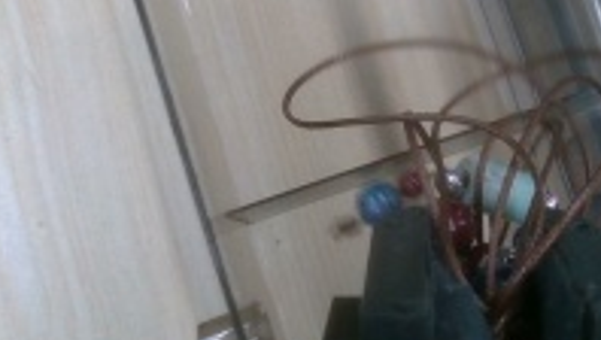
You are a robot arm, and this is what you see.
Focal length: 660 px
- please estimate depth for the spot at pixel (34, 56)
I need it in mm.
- The spot at pixel (34, 56) sits about 226 millimetres away.
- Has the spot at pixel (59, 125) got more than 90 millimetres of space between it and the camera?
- yes
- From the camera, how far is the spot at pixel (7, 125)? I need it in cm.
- The depth is 22.3 centimetres.
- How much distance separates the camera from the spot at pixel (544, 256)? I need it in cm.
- Depth: 8.6 centimetres.
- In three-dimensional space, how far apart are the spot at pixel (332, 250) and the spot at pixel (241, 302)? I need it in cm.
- Approximately 3.2 centimetres.
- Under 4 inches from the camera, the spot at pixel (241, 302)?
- no
